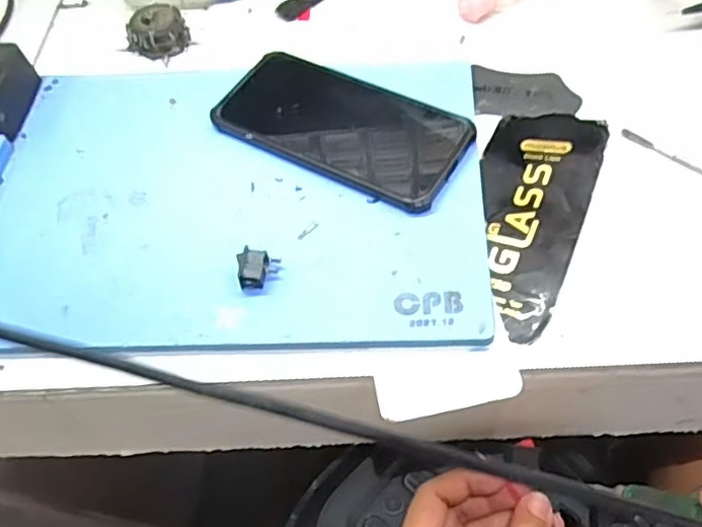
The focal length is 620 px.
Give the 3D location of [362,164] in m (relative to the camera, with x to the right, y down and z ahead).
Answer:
(0.007, -0.062, 0.390)

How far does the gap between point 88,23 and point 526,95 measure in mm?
358

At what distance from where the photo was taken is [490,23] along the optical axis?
18.46 inches

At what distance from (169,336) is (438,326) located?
0.15m

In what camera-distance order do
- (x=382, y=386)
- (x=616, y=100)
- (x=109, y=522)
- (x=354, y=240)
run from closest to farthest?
(x=382, y=386) → (x=354, y=240) → (x=616, y=100) → (x=109, y=522)

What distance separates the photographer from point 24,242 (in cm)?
38.9

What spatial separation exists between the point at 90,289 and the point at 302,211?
129mm

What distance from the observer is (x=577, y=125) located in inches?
15.26

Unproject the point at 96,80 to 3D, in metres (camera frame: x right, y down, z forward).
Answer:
(-0.189, -0.136, 0.474)

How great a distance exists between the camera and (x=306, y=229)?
371 mm

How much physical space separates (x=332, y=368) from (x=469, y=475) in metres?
0.11

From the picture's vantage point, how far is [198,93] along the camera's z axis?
44.5cm

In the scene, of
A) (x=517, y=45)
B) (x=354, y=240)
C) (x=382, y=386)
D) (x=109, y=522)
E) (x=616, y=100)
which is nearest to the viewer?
(x=382, y=386)

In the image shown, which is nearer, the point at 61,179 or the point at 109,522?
the point at 61,179

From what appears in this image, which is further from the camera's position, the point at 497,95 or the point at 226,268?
the point at 497,95

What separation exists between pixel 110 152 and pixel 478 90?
0.25 metres

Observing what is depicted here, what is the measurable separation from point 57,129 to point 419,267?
0.28 m

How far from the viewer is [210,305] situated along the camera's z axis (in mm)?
352

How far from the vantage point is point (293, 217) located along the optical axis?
37.8 cm

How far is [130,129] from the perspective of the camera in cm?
43.4

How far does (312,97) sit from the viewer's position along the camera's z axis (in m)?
0.42

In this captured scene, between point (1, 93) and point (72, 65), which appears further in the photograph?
point (72, 65)

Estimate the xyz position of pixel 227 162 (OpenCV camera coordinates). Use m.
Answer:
(-0.079, -0.065, 0.405)
